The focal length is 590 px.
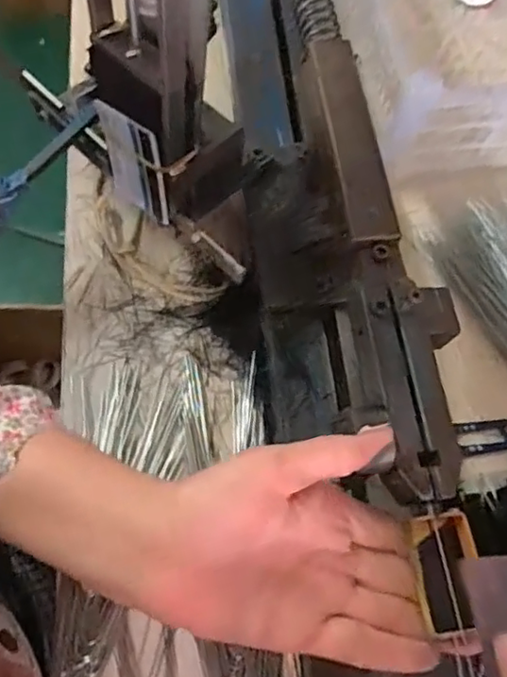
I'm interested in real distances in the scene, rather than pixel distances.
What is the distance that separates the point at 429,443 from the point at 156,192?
0.243 m

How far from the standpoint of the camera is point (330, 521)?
282 mm

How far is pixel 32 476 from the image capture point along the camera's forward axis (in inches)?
11.41

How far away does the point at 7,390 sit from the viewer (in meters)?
0.320

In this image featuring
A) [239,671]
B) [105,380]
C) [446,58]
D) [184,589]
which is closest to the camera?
[184,589]

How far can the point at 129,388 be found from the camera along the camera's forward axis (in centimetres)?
46.1

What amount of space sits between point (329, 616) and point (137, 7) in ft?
1.067

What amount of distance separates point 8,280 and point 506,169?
4.584 feet

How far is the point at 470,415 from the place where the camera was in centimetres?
48.1

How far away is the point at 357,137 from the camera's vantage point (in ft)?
1.292

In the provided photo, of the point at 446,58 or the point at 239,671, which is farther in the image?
the point at 446,58

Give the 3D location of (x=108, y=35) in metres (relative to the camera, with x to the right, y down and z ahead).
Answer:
(-0.086, -0.177, 0.337)

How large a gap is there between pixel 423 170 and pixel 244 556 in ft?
1.349

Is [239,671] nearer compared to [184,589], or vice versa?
[184,589]

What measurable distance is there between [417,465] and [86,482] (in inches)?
6.31

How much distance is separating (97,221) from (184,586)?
34.4 cm

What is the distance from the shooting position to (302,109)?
0.502m

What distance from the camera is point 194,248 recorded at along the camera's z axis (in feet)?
1.670

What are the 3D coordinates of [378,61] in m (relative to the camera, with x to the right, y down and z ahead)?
(0.115, -0.263, 0.567)

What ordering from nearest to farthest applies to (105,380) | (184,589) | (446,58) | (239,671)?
(184,589)
(239,671)
(105,380)
(446,58)

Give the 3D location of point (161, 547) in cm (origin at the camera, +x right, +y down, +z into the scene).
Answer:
(-4.2, 9.2, 26.5)

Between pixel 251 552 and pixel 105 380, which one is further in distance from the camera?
pixel 105 380

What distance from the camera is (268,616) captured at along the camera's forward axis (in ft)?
0.901
